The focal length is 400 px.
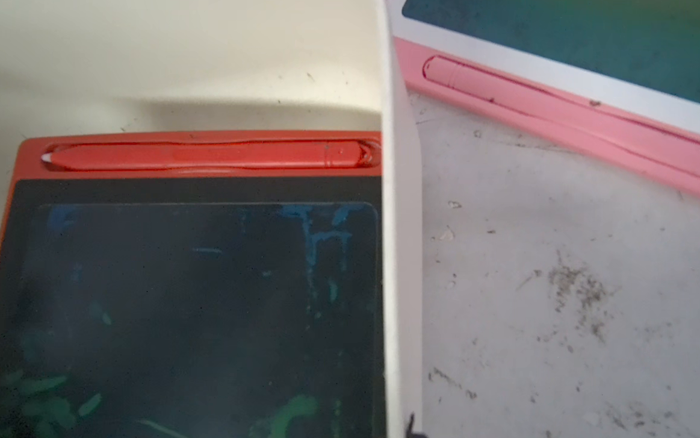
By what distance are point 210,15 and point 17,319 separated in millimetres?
112

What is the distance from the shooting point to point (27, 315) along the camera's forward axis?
0.14 m

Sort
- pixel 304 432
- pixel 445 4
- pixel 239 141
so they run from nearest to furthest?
pixel 304 432, pixel 239 141, pixel 445 4

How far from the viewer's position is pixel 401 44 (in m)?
0.17

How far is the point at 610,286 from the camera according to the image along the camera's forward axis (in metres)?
0.12

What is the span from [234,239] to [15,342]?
0.257 ft

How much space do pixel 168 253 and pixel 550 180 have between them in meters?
0.13

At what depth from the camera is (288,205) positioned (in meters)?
0.14

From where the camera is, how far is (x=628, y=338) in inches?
4.47

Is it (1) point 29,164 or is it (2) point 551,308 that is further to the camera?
(1) point 29,164

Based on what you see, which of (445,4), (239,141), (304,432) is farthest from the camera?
(445,4)

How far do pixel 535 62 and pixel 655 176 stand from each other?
0.179 ft

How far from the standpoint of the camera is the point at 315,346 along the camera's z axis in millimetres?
125

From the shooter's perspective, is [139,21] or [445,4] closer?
[139,21]

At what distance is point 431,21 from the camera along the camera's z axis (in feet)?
0.54

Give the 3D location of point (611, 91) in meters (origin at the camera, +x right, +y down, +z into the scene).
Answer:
(0.088, -0.040, 0.127)

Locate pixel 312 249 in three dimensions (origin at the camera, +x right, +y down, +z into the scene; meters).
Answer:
(-0.011, 0.009, 0.132)

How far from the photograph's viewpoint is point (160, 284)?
13.7 centimetres

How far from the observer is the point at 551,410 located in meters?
0.12

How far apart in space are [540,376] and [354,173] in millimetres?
85

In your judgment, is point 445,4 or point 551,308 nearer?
point 551,308

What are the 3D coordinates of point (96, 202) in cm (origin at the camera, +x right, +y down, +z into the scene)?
(-8.5, -0.5, 14.9)

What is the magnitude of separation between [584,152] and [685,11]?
0.172ft
